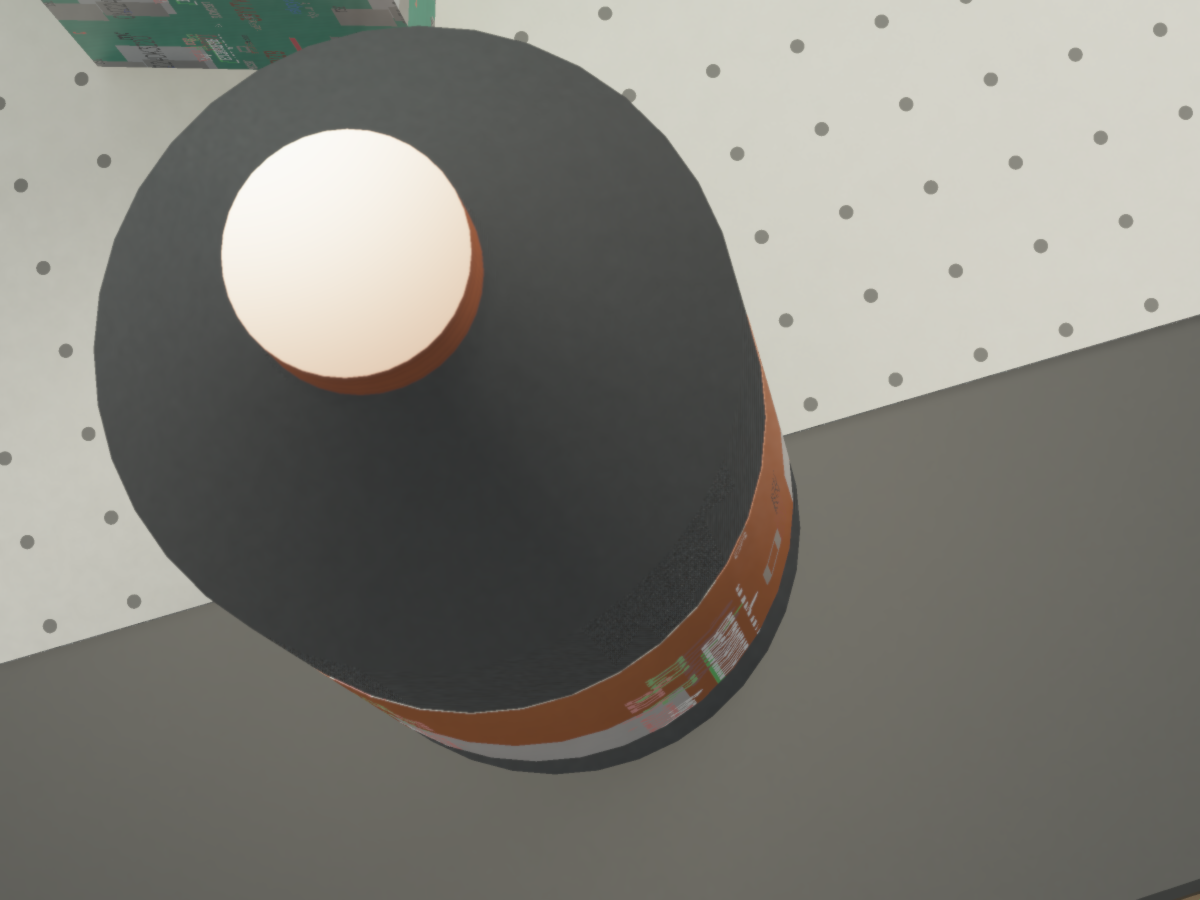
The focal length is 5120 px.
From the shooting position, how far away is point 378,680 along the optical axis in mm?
708

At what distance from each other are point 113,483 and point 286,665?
1.80 inches

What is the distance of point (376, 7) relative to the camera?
0.88 metres

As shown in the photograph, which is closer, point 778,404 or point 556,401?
point 556,401

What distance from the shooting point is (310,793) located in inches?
36.20

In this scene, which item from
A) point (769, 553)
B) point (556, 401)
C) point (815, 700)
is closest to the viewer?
point (556, 401)

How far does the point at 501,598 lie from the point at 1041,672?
0.26 meters

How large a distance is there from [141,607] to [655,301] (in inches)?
10.82

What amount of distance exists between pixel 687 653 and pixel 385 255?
19.9 cm

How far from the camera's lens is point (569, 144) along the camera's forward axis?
670 mm

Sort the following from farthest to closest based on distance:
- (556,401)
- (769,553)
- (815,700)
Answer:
(815,700) > (769,553) > (556,401)

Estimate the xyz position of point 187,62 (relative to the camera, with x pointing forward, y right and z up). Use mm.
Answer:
(929, -75, 70)

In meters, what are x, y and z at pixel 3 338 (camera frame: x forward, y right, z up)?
(0.932, -0.109, 0.020)

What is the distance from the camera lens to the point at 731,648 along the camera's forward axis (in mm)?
849

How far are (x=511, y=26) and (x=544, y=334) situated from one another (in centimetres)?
29.3

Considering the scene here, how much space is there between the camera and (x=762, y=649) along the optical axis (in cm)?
90.4

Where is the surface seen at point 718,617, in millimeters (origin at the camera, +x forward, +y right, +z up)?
(798, 18, -26)

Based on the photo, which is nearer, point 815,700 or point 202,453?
point 202,453

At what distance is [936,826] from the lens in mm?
911

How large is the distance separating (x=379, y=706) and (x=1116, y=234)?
0.19m

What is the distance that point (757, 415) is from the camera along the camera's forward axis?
2.425 feet

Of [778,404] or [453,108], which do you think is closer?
[453,108]

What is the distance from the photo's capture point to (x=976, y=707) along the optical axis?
91.3 centimetres
